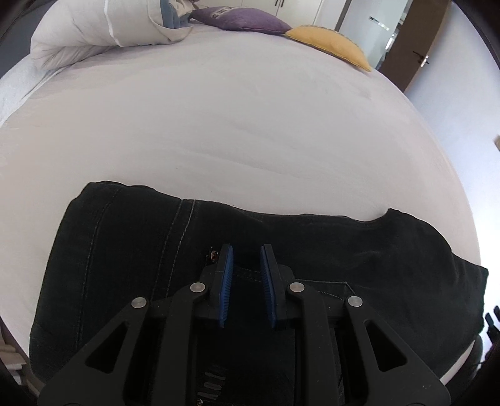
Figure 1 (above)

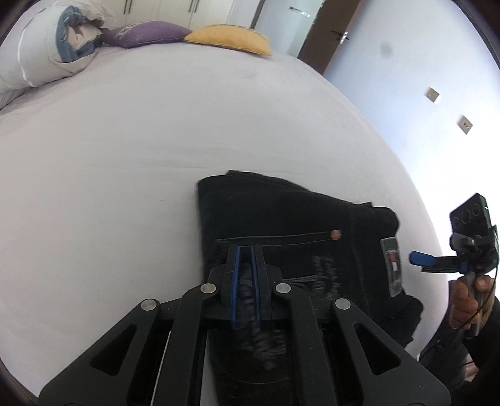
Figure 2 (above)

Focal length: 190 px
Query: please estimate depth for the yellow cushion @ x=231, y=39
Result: 0.692 m
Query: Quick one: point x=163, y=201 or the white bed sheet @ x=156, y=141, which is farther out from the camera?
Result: the white bed sheet @ x=156, y=141
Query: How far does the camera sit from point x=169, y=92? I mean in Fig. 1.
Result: 0.213 m
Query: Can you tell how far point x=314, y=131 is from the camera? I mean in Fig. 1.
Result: 0.221 m
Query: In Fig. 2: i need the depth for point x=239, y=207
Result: 0.173 m
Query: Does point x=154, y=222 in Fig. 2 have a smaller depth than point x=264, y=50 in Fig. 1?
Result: yes
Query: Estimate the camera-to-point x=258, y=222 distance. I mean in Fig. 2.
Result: 0.165 m
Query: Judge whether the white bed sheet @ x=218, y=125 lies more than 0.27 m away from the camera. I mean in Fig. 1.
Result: no
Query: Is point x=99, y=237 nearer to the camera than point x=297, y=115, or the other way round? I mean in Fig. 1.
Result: point x=99, y=237
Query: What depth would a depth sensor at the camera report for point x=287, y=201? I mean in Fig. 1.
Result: 0.160 m
